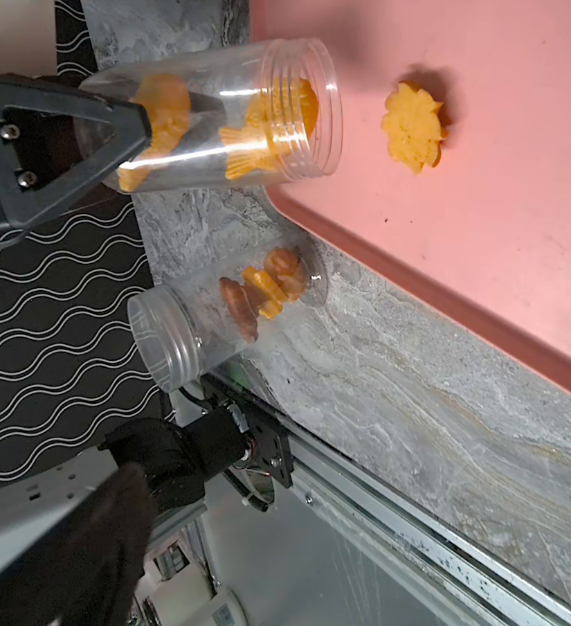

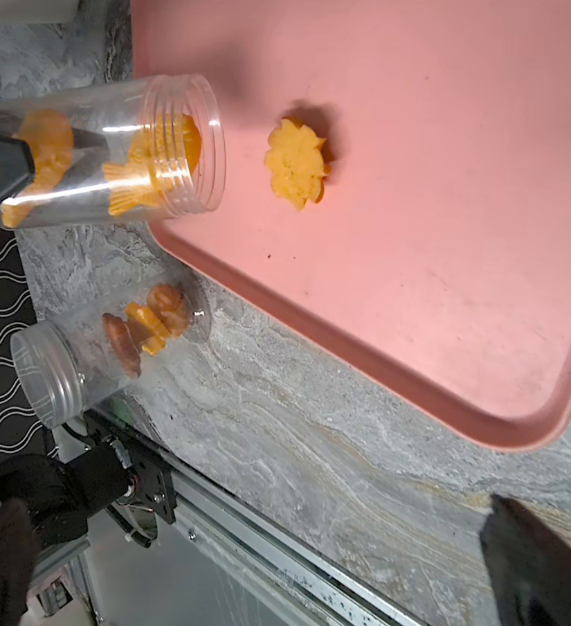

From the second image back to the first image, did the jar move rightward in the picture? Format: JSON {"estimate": "yes"}
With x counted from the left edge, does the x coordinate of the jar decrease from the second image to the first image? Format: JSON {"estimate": "no"}
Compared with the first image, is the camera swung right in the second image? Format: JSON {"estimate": "yes"}
